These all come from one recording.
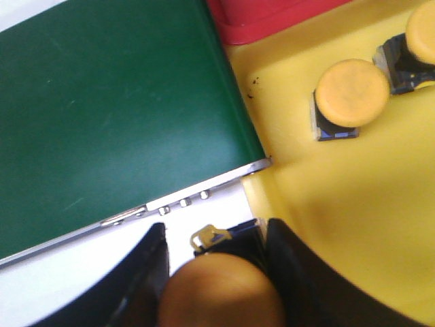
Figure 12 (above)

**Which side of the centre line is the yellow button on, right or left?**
right

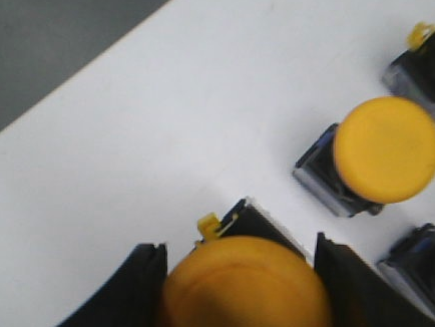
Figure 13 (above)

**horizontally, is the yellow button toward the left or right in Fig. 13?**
right

